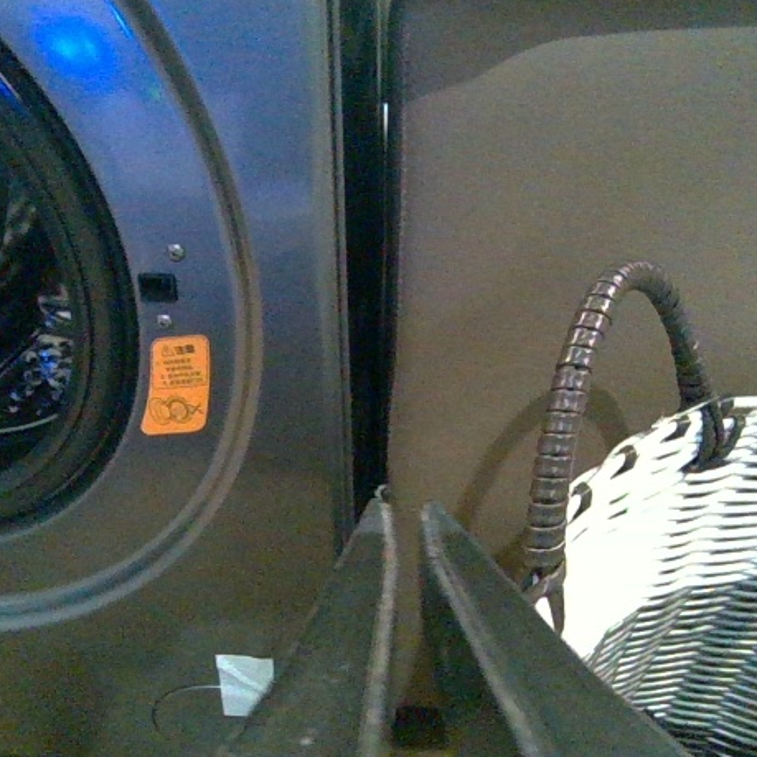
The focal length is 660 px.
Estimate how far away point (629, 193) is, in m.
0.293
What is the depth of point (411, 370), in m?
0.359
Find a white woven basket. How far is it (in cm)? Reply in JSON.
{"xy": [744, 574], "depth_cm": 35.5}
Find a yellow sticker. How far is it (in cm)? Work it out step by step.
Position in the image: (175, 383)
Edges: (149, 385), (210, 385)
Size in pixels = 210 - 149 = 61 px
Physical size ≈ 3.3 cm
Depth = focal length × physical size / size in pixels = 660 × 3.3 / 61 = 35.7 cm
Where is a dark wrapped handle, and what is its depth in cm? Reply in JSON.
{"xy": [581, 394], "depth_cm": 19.9}
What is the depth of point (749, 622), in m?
0.378
